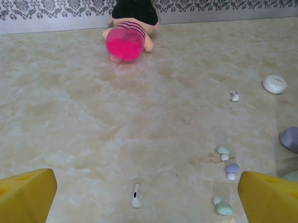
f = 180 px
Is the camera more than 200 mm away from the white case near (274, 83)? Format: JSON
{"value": true}
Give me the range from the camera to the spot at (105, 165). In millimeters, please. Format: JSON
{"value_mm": 288}
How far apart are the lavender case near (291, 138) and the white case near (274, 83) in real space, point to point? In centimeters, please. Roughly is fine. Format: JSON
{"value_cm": 14}
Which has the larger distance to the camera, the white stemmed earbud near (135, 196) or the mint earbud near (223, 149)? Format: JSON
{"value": "mint earbud"}
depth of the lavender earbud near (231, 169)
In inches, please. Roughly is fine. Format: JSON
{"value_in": 11}
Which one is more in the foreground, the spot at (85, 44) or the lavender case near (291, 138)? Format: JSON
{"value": "lavender case near (291, 138)"}
